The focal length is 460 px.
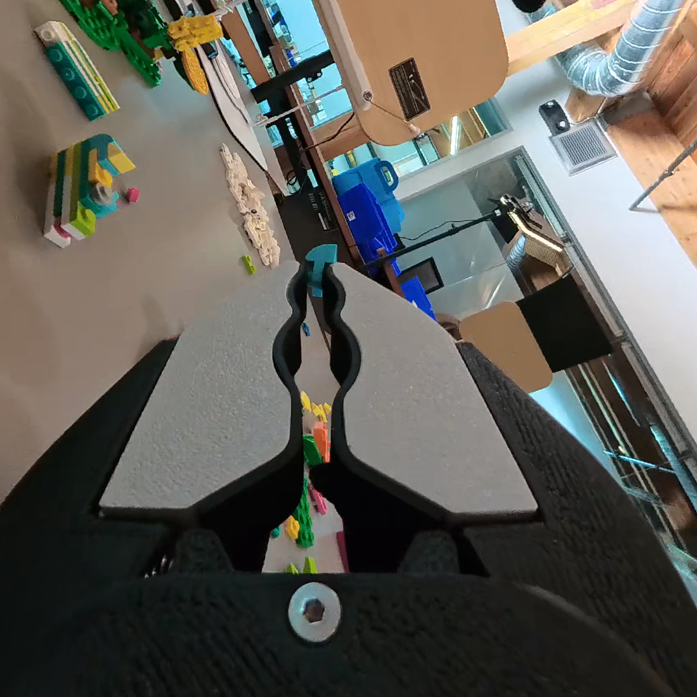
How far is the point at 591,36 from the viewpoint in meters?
2.80

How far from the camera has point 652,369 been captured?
3687 mm

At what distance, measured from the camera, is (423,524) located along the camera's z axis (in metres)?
0.07

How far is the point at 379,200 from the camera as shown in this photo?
224.2cm

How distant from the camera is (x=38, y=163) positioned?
5.74 inches

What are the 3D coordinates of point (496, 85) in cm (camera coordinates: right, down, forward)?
(20.4, -37.5, 61.4)

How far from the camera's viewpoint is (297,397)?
3.27 inches

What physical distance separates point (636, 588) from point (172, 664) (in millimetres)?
54

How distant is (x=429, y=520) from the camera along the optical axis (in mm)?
68

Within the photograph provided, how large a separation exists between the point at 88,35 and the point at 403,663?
29.8 cm

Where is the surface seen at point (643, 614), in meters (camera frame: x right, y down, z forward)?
(0.034, 0.030, 0.060)

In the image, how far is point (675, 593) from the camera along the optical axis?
6.2 cm

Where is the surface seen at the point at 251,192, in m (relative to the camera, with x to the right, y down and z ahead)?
(-0.097, -0.155, 0.422)

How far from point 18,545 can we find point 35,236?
0.11m

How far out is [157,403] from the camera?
80 mm
